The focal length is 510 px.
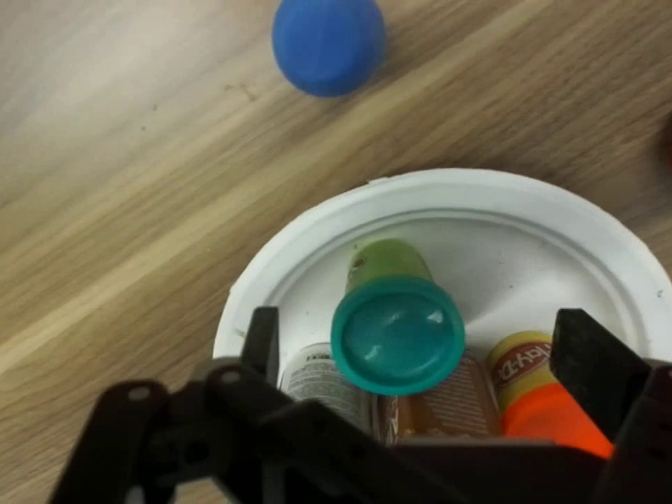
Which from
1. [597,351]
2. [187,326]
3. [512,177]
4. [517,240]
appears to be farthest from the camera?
[187,326]

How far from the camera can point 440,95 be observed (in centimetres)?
21.0

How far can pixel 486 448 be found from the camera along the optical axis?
9.6 centimetres

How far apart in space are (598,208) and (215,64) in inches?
6.44

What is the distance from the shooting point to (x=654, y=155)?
21.7 centimetres

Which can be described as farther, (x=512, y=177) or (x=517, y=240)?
(x=517, y=240)

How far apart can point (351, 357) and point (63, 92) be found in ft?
0.537

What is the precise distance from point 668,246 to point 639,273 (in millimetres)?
32

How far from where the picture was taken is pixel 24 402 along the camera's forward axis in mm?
284

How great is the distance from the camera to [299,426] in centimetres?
9.1

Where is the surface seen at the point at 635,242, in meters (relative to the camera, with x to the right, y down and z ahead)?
(0.120, -0.004, 0.209)

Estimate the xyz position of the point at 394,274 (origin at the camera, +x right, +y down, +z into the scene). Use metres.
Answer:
(0.022, 0.008, 0.192)

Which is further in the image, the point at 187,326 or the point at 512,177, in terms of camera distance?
the point at 187,326

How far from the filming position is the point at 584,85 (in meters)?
0.207

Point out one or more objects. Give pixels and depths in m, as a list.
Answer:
- round white plate (472,185): 0.204 m

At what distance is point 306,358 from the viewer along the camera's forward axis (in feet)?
0.815

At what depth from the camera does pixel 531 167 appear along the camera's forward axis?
0.726 ft

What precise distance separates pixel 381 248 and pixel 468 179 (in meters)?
0.047
